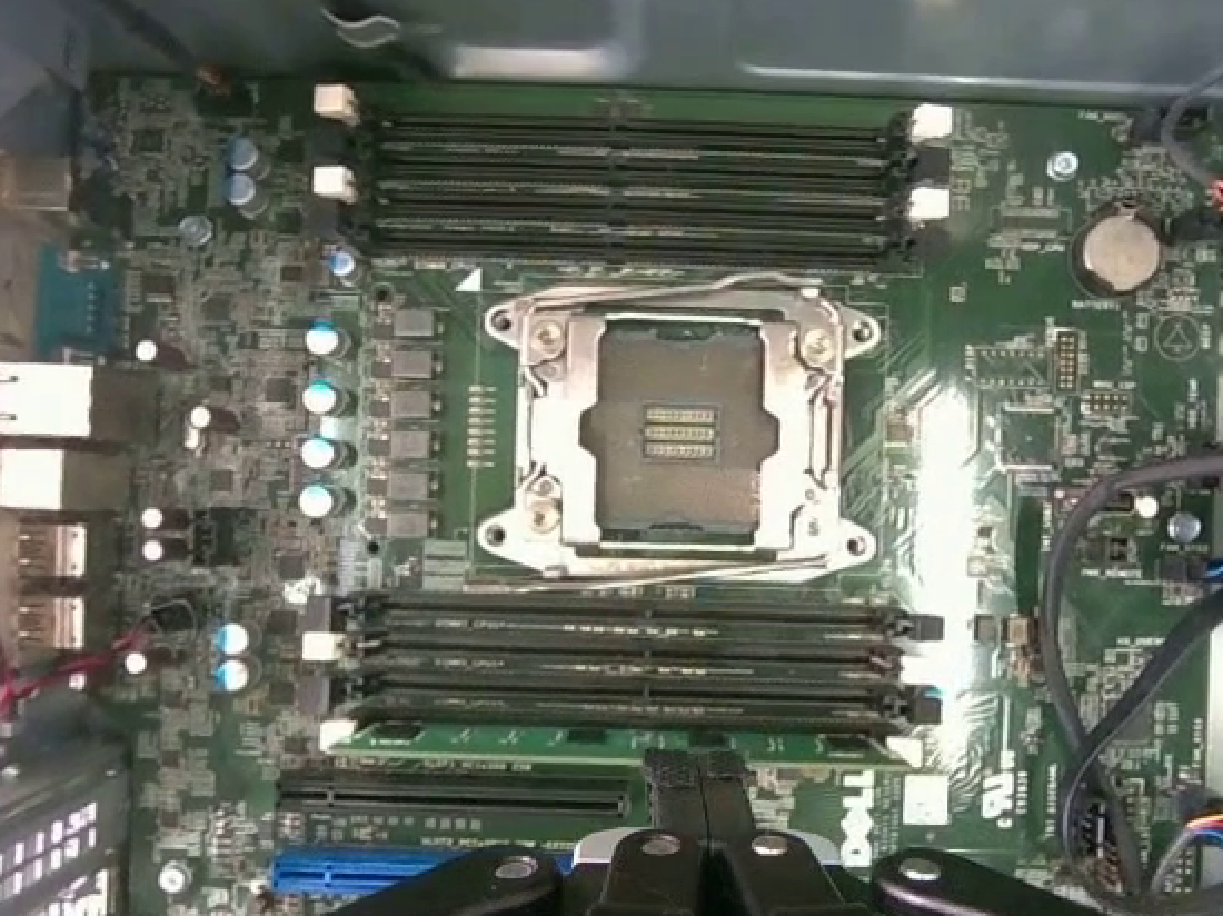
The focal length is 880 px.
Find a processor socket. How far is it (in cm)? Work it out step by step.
Position in the image: (681, 427)
Endpoints: (516, 423), (841, 430)
Size in the image = √((841 − 516)² + (430 − 423)²) = 325 px
True size ≈ 8.4 cm
Distance = focal length × true size ÷ size in the image = 880 × 8.4 ÷ 325 = 22.7 cm
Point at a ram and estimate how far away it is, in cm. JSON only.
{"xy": [619, 745], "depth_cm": 20.9}
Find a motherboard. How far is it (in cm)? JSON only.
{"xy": [1019, 414], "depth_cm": 23.1}
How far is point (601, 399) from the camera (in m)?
0.227
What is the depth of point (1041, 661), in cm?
22.8
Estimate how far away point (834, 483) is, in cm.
22.6
